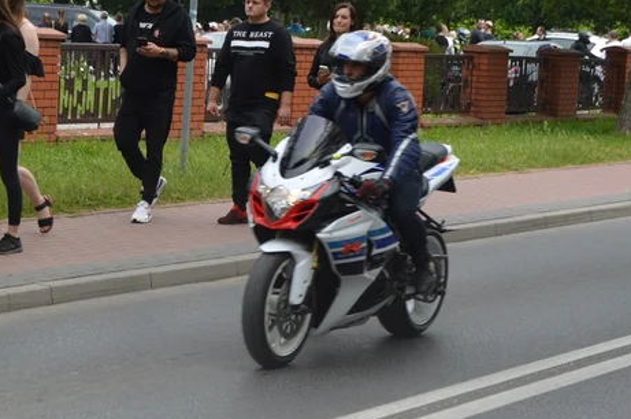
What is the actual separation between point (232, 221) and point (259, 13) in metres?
1.68

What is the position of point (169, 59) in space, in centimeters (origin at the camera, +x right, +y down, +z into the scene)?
(-113, -116, 1171)

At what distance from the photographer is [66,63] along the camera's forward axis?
17159 mm

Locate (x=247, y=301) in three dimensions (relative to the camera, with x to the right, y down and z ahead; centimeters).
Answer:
(-32, 44, 723)

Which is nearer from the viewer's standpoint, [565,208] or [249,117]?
[249,117]

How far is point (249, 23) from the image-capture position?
12.1m

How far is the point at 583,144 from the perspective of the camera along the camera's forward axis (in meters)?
21.3

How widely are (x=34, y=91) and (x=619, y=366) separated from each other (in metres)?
10.1

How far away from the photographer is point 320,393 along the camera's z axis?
23.2ft

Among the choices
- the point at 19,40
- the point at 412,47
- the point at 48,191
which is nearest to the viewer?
the point at 19,40

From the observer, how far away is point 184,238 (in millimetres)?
11261

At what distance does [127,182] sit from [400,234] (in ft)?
19.7

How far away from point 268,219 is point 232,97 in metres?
4.67

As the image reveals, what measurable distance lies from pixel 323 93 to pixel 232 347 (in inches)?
56.3

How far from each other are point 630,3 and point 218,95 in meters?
16.9

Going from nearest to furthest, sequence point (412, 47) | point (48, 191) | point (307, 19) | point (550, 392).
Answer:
point (550, 392) < point (48, 191) < point (412, 47) < point (307, 19)

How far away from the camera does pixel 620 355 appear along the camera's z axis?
323 inches

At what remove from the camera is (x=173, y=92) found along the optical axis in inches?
468

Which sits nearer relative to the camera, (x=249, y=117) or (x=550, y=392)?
(x=550, y=392)

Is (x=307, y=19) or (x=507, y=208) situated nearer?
(x=507, y=208)

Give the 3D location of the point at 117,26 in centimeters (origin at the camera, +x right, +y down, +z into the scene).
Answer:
(-407, -375, 3106)

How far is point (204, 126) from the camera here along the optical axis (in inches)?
739

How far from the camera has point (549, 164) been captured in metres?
19.0
